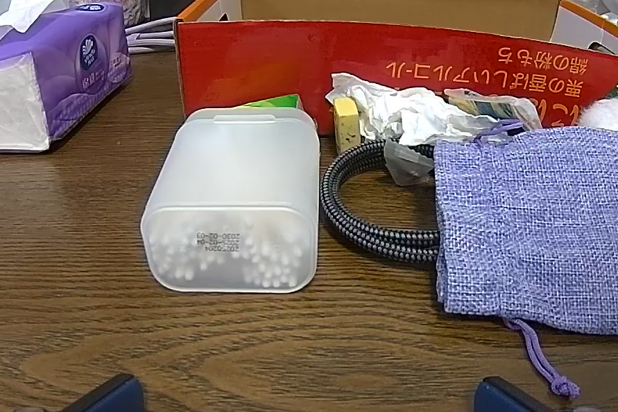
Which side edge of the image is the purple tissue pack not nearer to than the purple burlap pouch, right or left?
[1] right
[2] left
[1] right

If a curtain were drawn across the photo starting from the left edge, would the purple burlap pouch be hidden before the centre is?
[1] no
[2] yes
[1] no

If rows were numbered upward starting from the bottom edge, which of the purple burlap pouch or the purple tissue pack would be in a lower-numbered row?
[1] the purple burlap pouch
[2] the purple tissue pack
[1] the purple burlap pouch

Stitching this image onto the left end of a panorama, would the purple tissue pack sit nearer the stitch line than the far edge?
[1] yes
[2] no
[2] no

